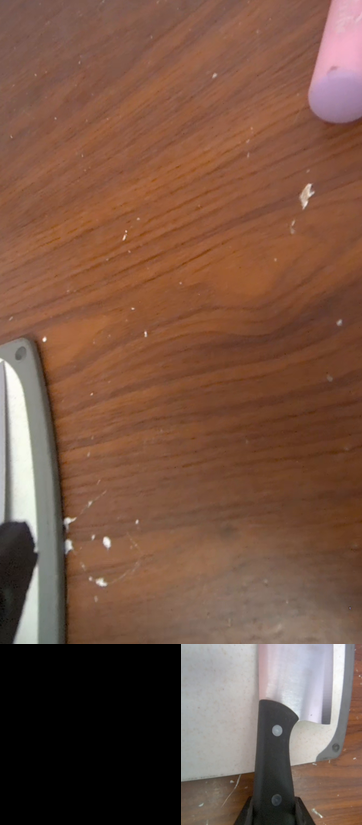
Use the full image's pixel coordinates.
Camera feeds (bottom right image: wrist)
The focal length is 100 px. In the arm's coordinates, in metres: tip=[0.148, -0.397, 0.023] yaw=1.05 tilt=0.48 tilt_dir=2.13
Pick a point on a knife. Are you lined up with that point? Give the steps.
Knife: pixel (295, 679)
Where the gripper would land: (274, 797)
Gap right in the image ≈ 0.019 m
Gap up in the image ≈ 0.100 m
Image right, in the arm's axes = (cos(yaw), sin(yaw)) = (cos(1.05), sin(1.05)) = (0.498, 0.867)
Image up, in the arm's axes = (-sin(yaw), cos(yaw)) = (-0.867, 0.498)
Move = gap right · image right + gap up · image up = 0.019 · (0.498, 0.867) + 0.100 · (-0.867, 0.498) = (-0.077, 0.066) m
New position = tip + move = (0.148, -0.397) + (-0.077, 0.066) = (0.071, -0.331) m
Distance to move = √((-0.077)² + 0.066²) = 0.101 m
Lined up (within 0.02 m)? 0.101 ≥ 0.02, so no
